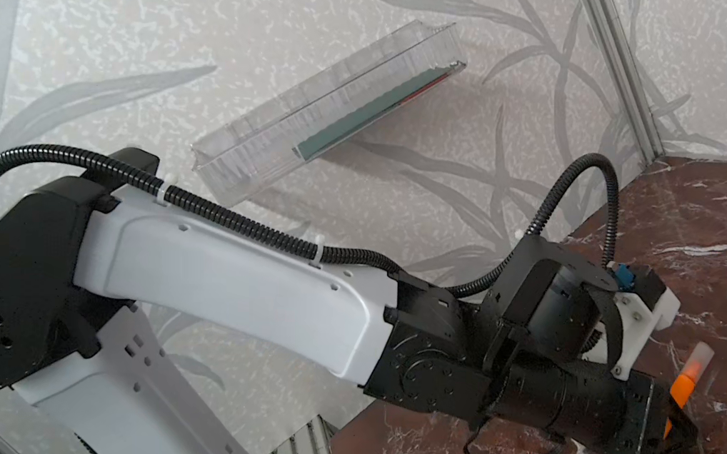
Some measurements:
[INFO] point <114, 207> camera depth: 29.5 centimeters
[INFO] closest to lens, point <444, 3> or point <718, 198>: point <718, 198>
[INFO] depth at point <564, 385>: 32.8 centimeters
